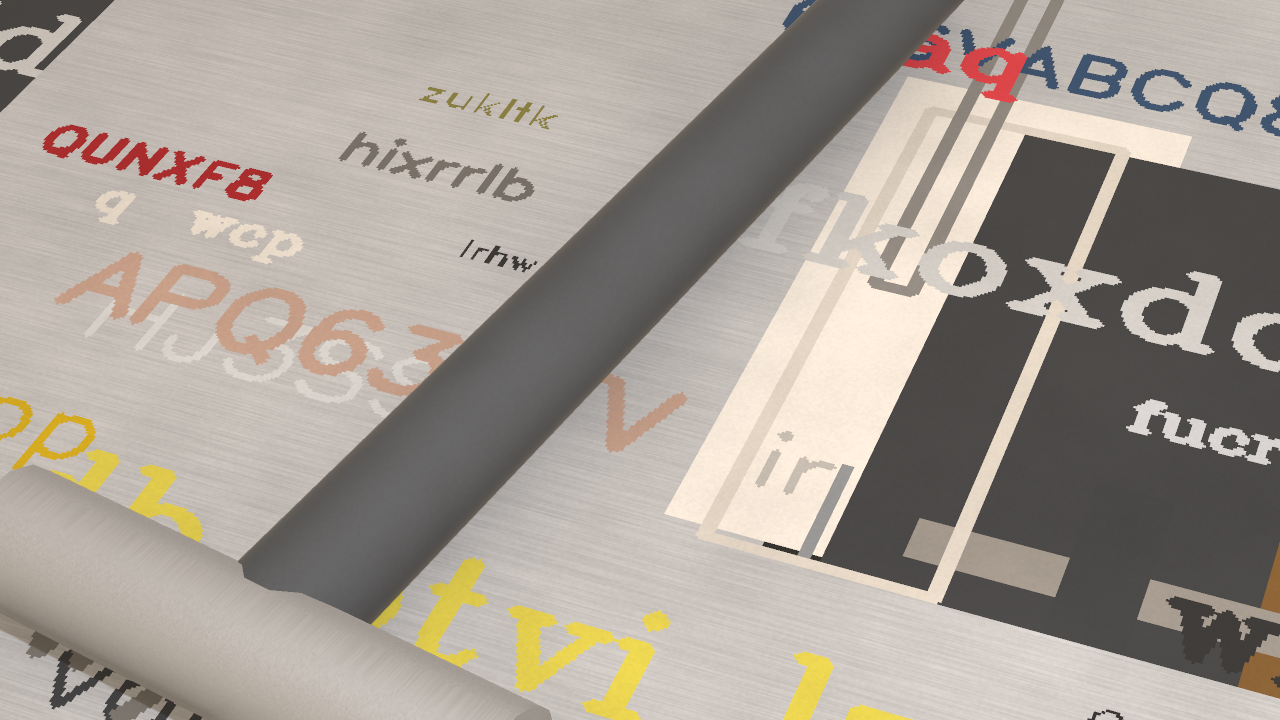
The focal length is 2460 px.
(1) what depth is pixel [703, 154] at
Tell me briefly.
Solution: Depth: 512 mm.
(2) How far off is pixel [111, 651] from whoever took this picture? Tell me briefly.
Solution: 424 mm.
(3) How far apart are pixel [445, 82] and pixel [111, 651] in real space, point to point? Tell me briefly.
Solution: It comes to 197 mm.
